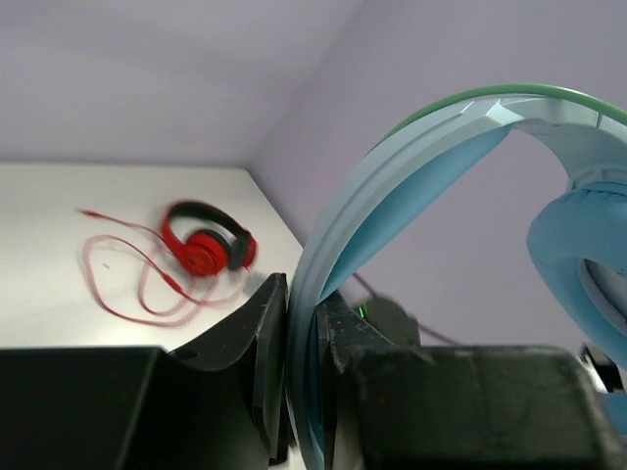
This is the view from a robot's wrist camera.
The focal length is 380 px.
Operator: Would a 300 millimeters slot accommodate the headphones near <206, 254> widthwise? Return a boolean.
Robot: true
